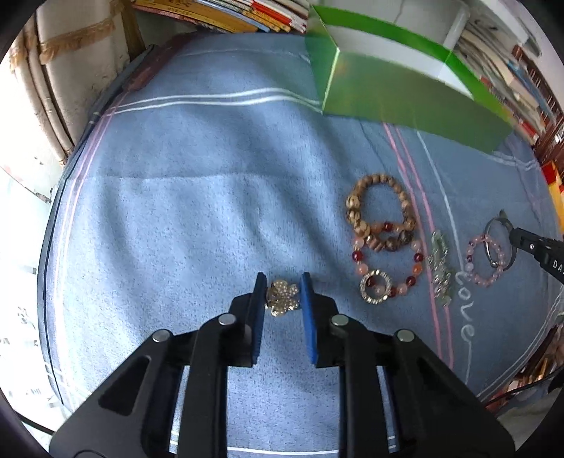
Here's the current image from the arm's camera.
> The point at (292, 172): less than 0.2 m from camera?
yes
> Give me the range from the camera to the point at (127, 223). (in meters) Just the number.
0.141
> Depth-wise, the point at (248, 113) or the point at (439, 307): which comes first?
point at (439, 307)
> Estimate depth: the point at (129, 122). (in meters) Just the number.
0.177
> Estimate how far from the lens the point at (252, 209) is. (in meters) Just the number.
0.149
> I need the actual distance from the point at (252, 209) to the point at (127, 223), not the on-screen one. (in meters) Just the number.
0.103
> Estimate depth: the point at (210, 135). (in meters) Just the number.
0.172
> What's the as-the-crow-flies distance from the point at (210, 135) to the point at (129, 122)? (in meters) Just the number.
0.113
